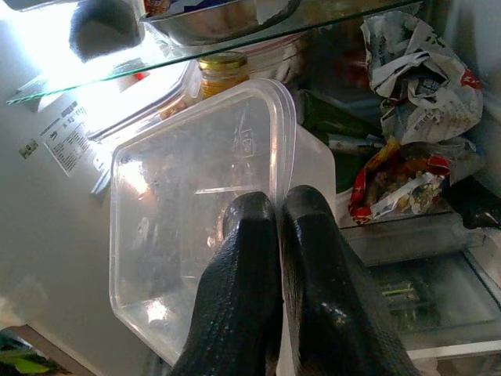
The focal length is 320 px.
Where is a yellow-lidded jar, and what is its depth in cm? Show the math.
Location: (223, 70)
Endpoints: (202, 78), (246, 67)
Size in the image = sqrt((246 - 202)^2 + (78 - 67)^2) = 45 px
Real size: about 5.9 cm
Distance = focal length * real size / size in the image = 320 * 5.9 / 45 = 42.0 cm
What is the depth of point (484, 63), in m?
0.345
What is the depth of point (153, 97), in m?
0.352
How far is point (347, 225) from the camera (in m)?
0.414
